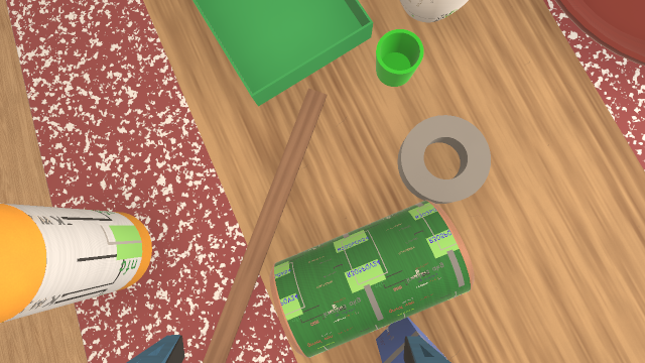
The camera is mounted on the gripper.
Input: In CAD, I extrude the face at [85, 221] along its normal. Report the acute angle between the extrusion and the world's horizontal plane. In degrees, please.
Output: 0
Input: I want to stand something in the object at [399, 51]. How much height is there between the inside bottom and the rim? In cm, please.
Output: 2.8
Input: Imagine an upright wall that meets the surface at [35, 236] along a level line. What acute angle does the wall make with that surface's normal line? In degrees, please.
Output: 90
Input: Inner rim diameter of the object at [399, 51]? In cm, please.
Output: 2.9
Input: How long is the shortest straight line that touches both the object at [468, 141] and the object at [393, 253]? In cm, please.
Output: 0.6
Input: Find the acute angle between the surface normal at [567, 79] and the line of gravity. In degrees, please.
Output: 0
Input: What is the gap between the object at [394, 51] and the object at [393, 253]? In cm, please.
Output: 9.3
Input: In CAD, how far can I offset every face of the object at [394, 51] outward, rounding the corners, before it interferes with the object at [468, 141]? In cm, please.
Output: 3.5
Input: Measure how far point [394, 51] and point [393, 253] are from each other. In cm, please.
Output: 16.8
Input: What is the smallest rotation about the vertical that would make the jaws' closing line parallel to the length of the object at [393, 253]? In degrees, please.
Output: 23
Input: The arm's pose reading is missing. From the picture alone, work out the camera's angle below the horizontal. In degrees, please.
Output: 82
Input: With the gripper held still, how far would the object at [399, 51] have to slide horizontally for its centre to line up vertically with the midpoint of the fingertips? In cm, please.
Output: 17.5
